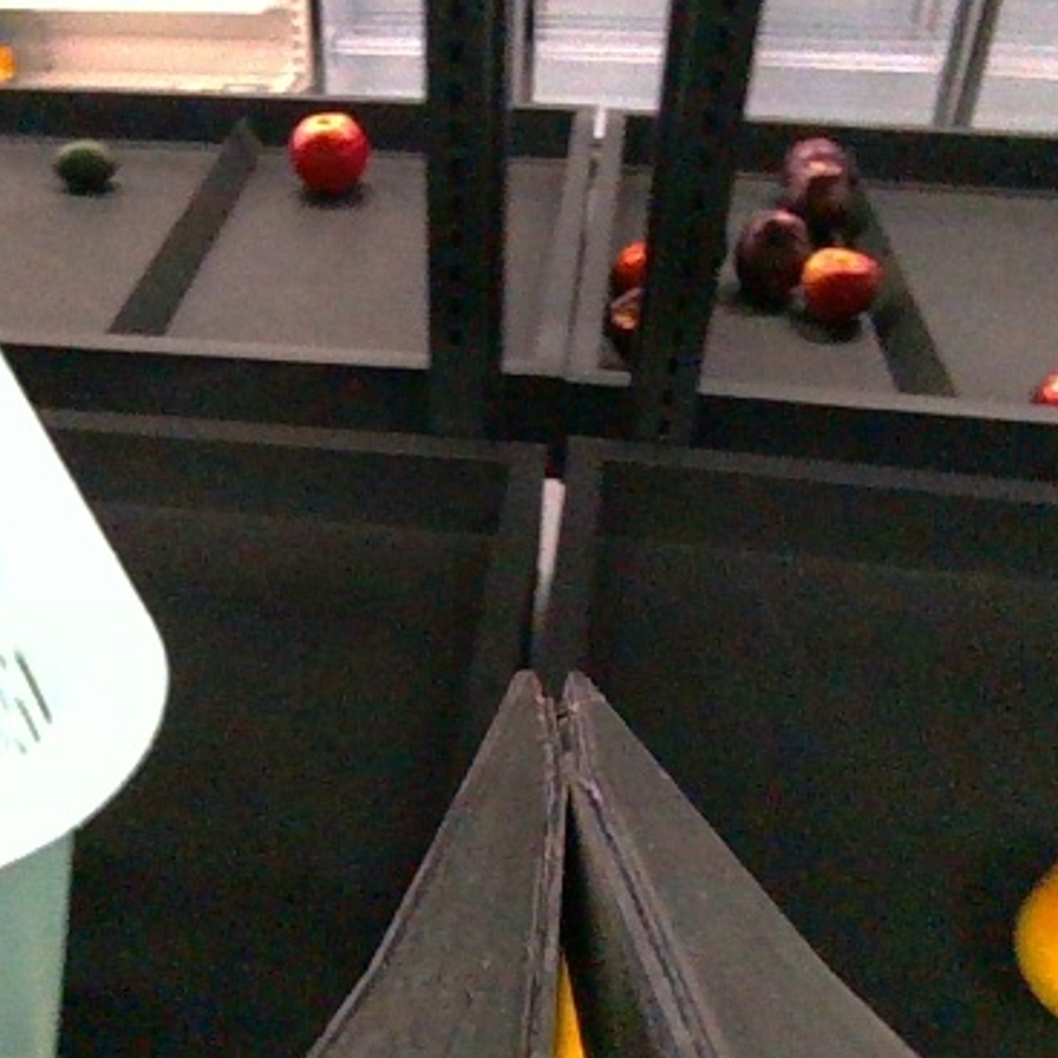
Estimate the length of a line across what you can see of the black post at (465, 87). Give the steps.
Physical size ≈ 4.9 cm
Edge pixels: (428, 87), (505, 87)
Apparent size = 505 − 428 = 77 px
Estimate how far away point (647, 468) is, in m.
0.792
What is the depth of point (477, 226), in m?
0.765
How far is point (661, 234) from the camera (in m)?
0.756
